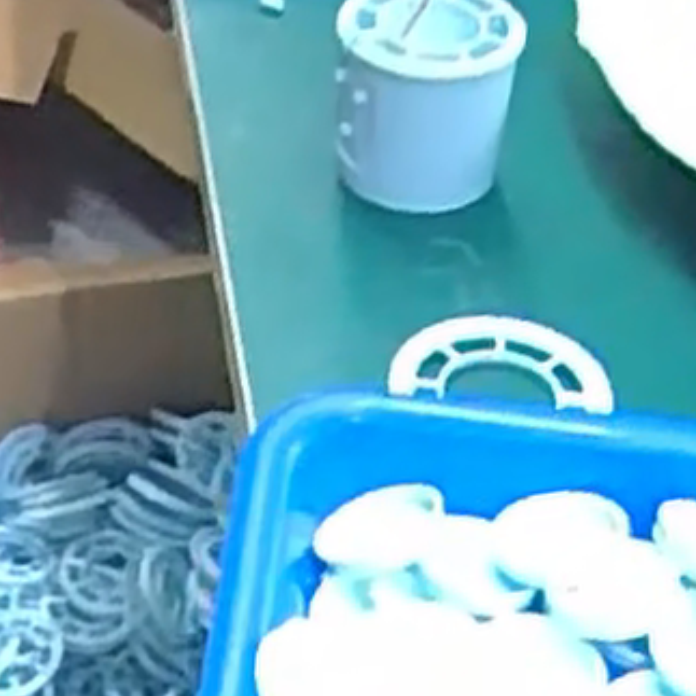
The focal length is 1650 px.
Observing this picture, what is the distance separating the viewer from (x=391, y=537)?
0.387m

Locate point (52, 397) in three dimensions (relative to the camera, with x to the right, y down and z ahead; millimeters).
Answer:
(-182, 31, 1011)

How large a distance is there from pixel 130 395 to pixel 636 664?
0.675 metres

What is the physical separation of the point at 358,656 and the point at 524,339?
0.132 meters

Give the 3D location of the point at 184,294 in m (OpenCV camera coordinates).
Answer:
(-0.097, -0.032, 0.974)

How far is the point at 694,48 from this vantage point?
1.748 ft

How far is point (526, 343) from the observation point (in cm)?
46.2

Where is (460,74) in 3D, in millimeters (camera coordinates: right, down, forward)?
(33, -80, 487)

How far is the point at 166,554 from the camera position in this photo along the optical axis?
3.153ft

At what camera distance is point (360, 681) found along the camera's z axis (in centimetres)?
35.6

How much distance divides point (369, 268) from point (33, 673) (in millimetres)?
469

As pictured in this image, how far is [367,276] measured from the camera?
0.565m

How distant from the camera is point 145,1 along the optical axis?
184.9 centimetres

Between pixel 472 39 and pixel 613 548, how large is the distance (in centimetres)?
17.3

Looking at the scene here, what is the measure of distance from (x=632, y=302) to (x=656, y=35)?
11.0 cm

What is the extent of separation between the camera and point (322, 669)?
35.2 centimetres

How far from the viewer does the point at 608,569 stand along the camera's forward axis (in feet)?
1.254
